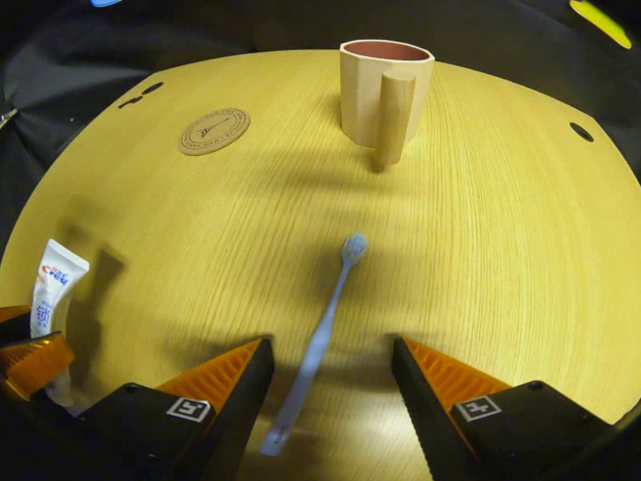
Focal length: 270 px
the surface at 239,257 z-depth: 0.185 metres
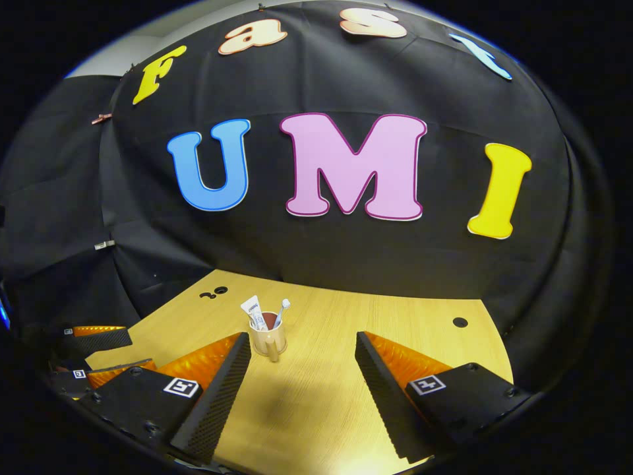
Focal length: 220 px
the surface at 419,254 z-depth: 0.562 metres
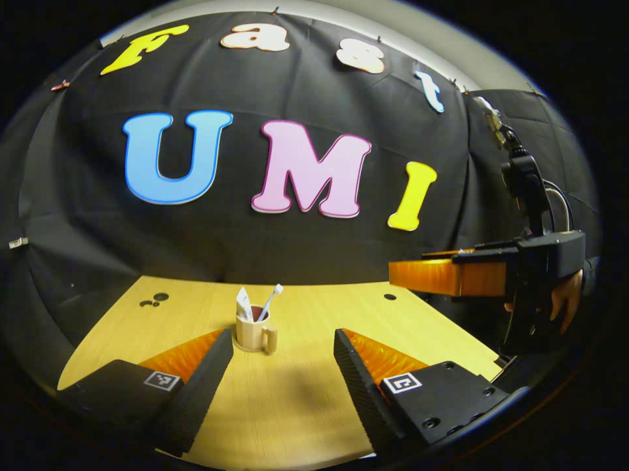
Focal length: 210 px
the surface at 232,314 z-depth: 0.511 metres
